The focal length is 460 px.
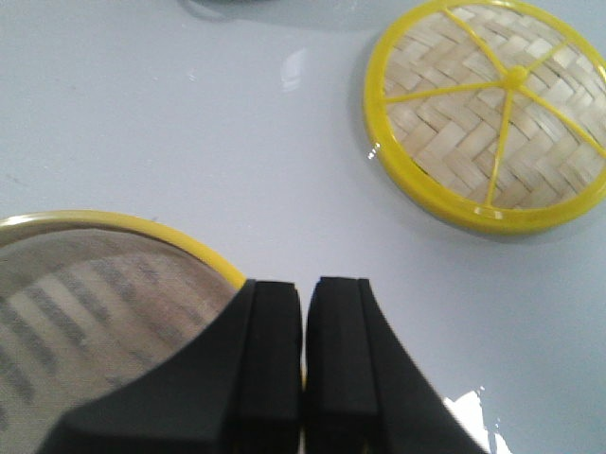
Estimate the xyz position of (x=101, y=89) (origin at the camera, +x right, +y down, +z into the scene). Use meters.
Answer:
(-0.165, -0.095, 0.383)

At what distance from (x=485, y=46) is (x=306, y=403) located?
0.375 metres

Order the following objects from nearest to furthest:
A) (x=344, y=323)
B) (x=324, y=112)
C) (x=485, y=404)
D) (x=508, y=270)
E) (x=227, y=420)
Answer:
(x=227, y=420) < (x=344, y=323) < (x=485, y=404) < (x=508, y=270) < (x=324, y=112)

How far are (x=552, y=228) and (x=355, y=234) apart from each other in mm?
159

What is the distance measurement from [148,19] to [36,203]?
18.5cm

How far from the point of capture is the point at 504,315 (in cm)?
34.4

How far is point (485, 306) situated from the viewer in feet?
1.133

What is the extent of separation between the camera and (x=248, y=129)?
381mm

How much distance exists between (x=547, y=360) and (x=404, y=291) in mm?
111

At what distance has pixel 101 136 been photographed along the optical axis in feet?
1.208

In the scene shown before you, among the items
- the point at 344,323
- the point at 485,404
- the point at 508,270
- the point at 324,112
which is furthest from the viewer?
the point at 324,112

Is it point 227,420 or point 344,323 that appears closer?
point 227,420

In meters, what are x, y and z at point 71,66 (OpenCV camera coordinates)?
(-0.192, -0.115, 0.388)

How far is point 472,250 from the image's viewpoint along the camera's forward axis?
1.180 ft

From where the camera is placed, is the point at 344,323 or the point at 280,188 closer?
the point at 344,323

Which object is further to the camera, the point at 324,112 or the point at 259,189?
the point at 324,112

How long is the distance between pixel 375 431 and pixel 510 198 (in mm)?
317

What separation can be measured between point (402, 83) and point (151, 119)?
20.6cm

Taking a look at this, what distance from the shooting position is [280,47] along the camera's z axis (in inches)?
16.20

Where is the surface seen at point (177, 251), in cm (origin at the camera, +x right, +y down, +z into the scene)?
(-6.2, 2.2, 22.8)

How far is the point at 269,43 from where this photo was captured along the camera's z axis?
0.412m

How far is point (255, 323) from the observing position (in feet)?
0.312

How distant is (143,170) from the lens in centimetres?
36.1
